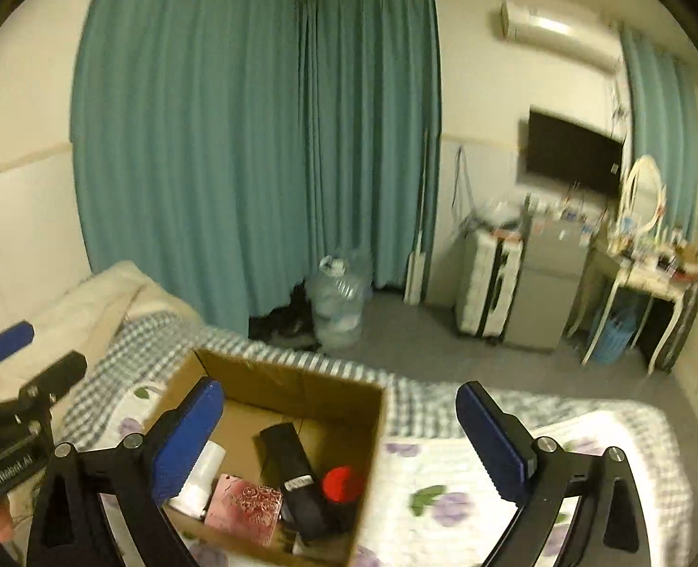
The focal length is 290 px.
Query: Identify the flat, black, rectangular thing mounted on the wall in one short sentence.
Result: It is a television.
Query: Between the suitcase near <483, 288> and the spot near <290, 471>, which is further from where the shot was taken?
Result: The suitcase.
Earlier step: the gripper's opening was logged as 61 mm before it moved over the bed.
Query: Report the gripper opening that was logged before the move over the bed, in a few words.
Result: 61 mm
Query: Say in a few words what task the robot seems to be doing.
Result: Packing or unpacking a box
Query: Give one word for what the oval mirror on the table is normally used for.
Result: Grooming
